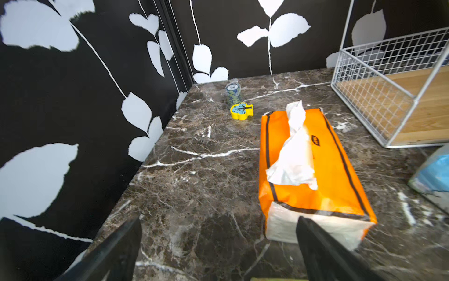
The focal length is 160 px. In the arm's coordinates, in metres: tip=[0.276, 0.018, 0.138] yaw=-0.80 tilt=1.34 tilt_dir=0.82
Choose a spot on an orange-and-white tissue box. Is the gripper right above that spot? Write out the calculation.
Orange-and-white tissue box: pixel (335, 175)
Going straight down, the gripper lands at: (244, 276)
Gap right in the picture ≈ 0.105 m
Gap up in the picture ≈ 0.055 m
Picture right, in the arm's axes = (cos(yaw), sin(yaw)) = (cos(-0.80), sin(-0.80)) = (0.697, -0.717)
Picture up, in the arm's axes = (-sin(yaw), cos(yaw)) = (0.717, 0.697)
Move = gap right × picture right + gap up × picture up = 0.105 × (0.697, -0.717) + 0.055 × (0.717, 0.697) = (0.113, -0.037) m
Goal = tip + move = (0.276, 0.018) + (0.113, -0.037) = (0.389, -0.019) m
Distance to move = √(0.113² + (-0.037)²) = 0.119 m
Lined up (within 0.02 m)? 0.119 ≥ 0.02, so no
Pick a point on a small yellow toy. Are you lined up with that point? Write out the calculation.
Small yellow toy: pixel (241, 112)
Going straight down, the gripper lands at: (244, 276)
Gap right in the picture ≈ 0.028 m
Gap up in the picture ≈ 0.275 m
Picture right, in the arm's axes = (cos(yaw), sin(yaw)) = (cos(-0.80), sin(-0.80)) = (0.697, -0.717)
Picture up, in the arm's axes = (-sin(yaw), cos(yaw)) = (0.717, 0.697)
Move = gap right × picture right + gap up × picture up = 0.028 × (0.697, -0.717) + 0.275 × (0.717, 0.697) = (0.217, 0.172) m
Goal = tip + move = (0.276, 0.018) + (0.217, 0.172) = (0.493, 0.190) m
Distance to move = √(0.217² + 0.172²) = 0.277 m
Lined up (within 0.02 m)? 0.277 ≥ 0.02, so no
